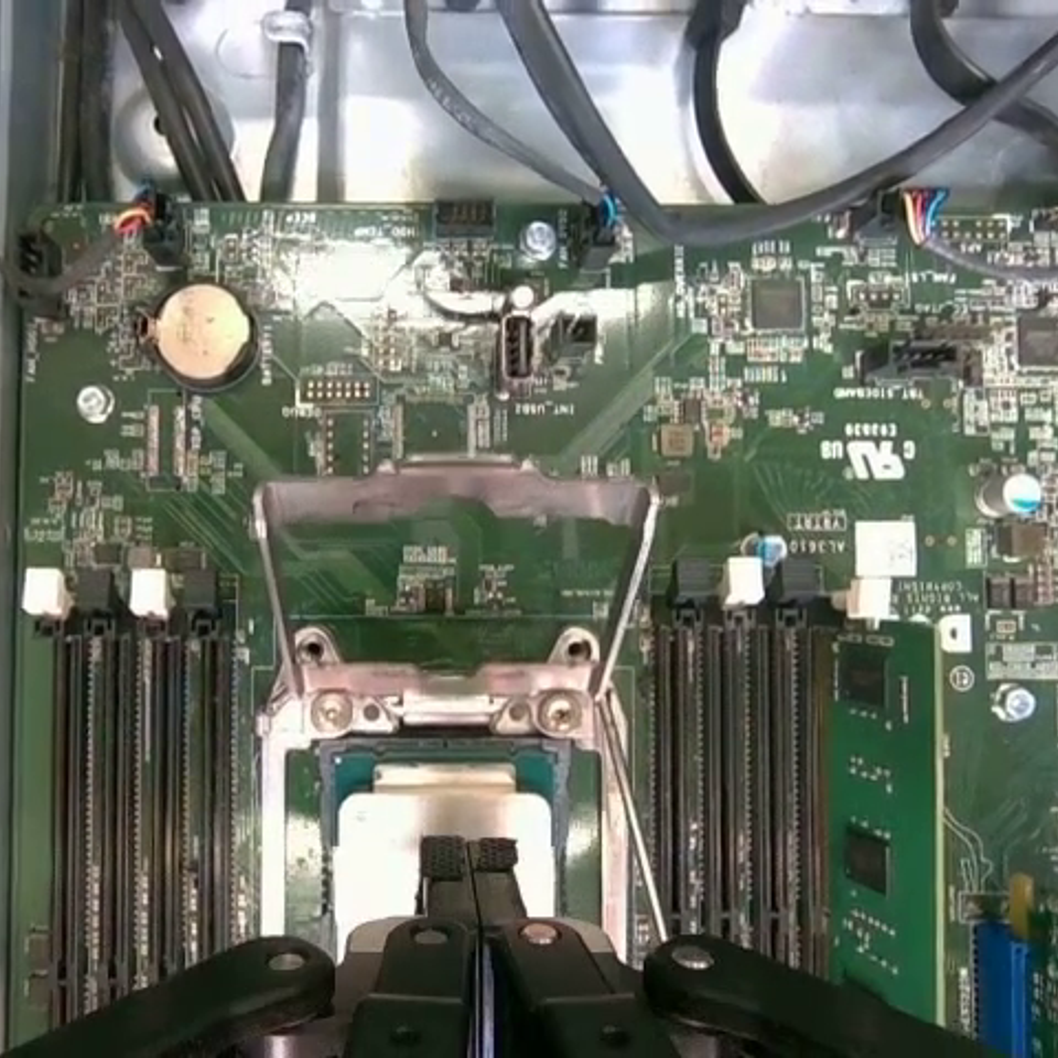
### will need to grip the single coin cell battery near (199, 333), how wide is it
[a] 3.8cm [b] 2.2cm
[b] 2.2cm

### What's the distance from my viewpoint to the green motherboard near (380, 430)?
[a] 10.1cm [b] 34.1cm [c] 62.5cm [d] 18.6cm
[d] 18.6cm

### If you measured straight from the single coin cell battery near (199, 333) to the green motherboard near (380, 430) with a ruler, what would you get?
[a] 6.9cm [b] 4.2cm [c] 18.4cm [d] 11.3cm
[b] 4.2cm

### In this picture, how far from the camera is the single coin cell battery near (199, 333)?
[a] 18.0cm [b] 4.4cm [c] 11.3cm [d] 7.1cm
[a] 18.0cm

